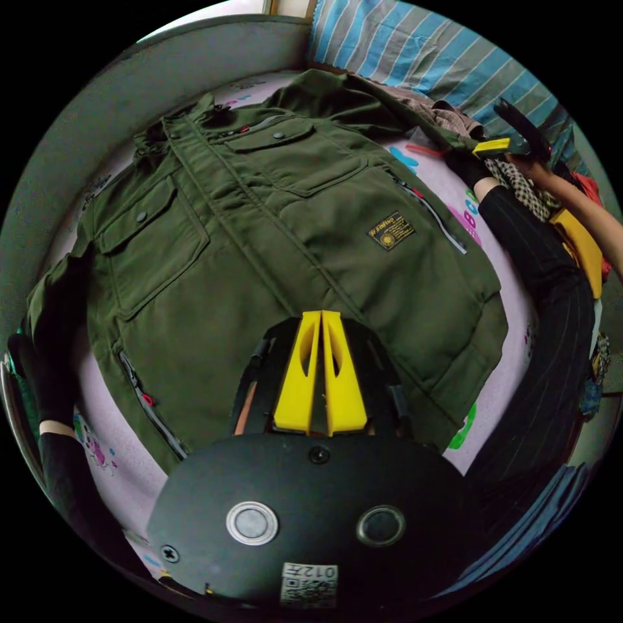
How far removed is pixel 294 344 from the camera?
9.4 centimetres

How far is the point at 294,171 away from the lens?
0.190 meters

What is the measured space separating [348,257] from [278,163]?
0.170 metres

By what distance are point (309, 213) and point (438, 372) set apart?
0.699 ft

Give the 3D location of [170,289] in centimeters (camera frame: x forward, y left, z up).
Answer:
(15.0, 14.8, 2.9)

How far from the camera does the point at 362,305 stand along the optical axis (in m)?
0.164

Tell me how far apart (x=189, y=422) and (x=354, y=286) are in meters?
0.206

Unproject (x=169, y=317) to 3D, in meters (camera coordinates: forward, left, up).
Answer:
(0.145, 0.144, 0.000)

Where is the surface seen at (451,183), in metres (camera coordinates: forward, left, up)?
(0.261, -0.293, 0.288)

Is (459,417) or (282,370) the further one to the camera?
(459,417)

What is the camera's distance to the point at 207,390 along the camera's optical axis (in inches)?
5.52

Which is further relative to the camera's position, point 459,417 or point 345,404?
point 459,417

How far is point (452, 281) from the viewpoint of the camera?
177 millimetres

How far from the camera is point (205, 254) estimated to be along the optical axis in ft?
0.525

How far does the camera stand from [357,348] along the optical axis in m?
0.092

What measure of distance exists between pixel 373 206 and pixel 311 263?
0.110 meters

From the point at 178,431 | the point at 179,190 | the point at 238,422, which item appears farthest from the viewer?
the point at 179,190

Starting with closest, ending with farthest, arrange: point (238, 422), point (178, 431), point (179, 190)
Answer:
1. point (238, 422)
2. point (178, 431)
3. point (179, 190)

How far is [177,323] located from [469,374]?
308 millimetres

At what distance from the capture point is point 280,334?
10.0 centimetres

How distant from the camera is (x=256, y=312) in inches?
6.12

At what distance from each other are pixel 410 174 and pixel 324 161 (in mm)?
133
